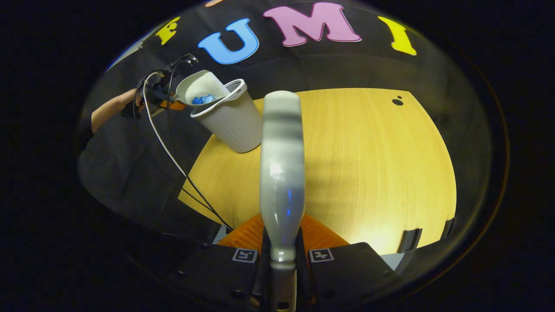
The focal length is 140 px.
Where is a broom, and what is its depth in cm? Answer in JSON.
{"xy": [281, 173], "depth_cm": 9.5}
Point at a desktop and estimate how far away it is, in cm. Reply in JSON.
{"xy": [368, 164], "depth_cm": 31.3}
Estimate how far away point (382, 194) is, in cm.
25.5
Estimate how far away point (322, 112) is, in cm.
49.3
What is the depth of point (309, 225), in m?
0.103
